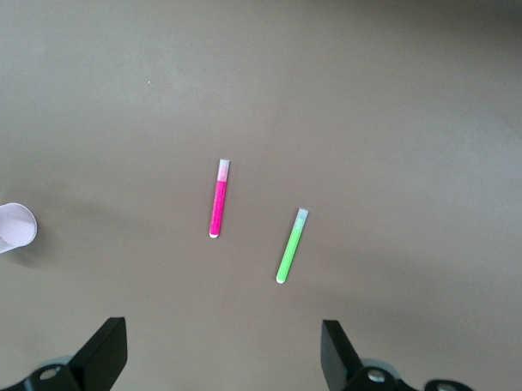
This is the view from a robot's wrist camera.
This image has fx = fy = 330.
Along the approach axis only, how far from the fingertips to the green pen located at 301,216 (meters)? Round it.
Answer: 0.38 meters.
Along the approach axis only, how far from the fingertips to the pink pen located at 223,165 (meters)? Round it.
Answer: 0.40 meters.
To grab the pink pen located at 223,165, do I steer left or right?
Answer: Left.
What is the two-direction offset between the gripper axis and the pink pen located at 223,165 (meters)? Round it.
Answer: 0.03 meters to the left, 0.08 meters up.
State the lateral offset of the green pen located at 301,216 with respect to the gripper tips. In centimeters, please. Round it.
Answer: 10 centimeters to the right.
